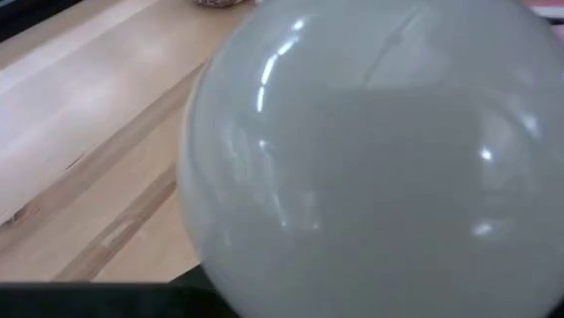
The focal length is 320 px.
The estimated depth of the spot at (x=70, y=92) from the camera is 21.2 cm.
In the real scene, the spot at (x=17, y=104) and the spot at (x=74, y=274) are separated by 12.9 cm, point to point.
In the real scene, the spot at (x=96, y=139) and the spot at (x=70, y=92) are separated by 4.9 cm, point to point.
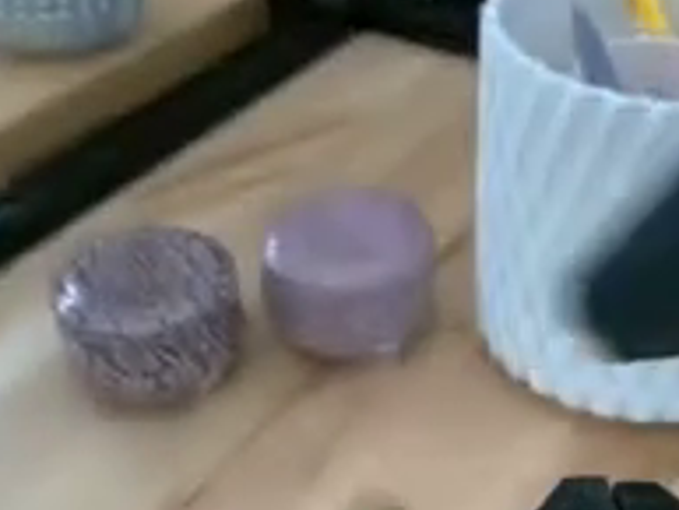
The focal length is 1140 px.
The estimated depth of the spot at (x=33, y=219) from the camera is 47.7 cm.
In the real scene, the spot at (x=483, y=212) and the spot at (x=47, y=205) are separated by 19.6 cm, point to point.
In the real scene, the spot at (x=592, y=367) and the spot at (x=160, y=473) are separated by 14.3 cm, point to point.
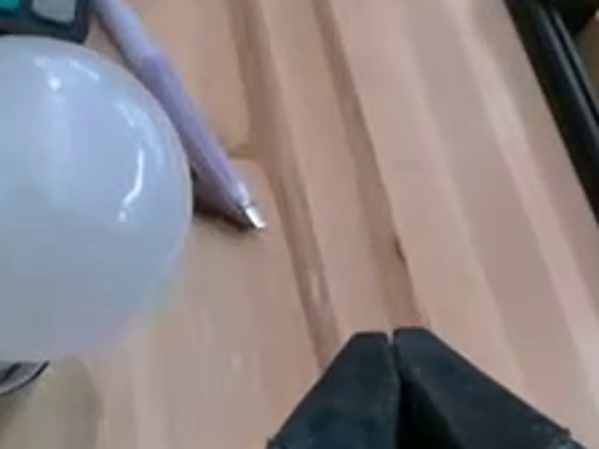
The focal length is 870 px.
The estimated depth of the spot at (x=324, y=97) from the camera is 41.8 cm.
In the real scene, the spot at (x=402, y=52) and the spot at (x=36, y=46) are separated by 33.2 cm, point to point.
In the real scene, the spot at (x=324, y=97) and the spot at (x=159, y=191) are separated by 26.7 cm, point to point.
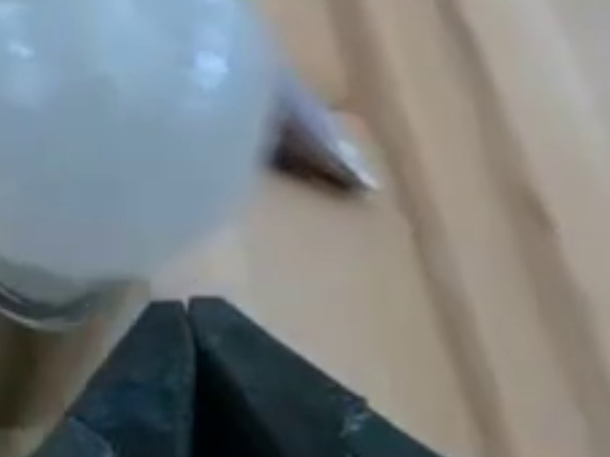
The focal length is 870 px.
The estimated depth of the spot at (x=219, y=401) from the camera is 8.5 cm.
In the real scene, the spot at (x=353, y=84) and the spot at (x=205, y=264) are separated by 10.8 cm, point to point.
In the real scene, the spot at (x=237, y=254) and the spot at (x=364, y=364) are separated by 5.2 cm, point to point.
